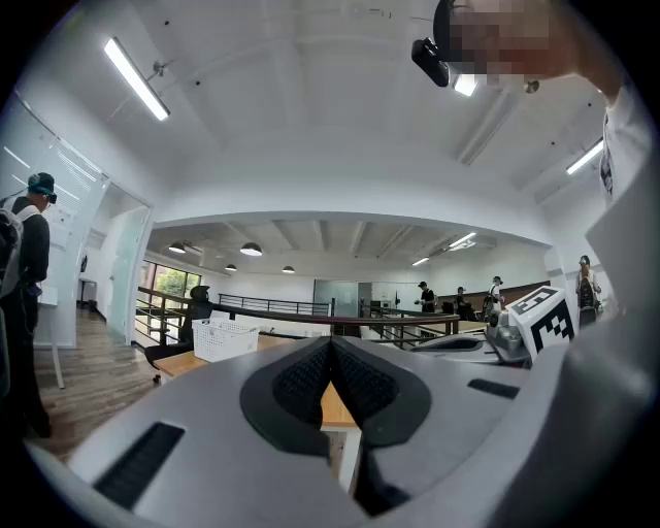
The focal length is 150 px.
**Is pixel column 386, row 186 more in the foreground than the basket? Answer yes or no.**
no

